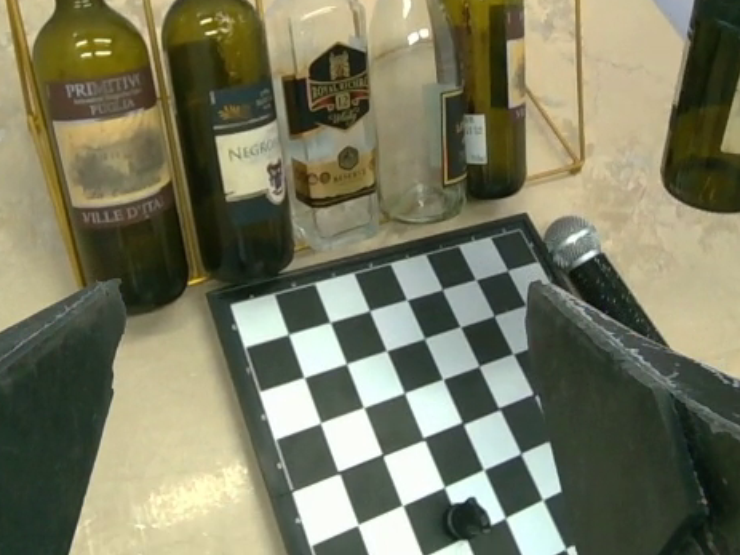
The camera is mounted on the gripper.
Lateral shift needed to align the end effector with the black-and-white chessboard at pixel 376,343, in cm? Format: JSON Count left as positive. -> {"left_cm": -2.1}
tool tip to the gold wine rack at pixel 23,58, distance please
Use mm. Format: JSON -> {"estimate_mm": 399}
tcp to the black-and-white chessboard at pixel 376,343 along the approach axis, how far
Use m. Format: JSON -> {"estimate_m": 0.186}
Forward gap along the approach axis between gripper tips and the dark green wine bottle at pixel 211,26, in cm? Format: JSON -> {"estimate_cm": 30.8}
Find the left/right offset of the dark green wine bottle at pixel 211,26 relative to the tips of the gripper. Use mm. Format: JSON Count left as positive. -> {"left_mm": 92}
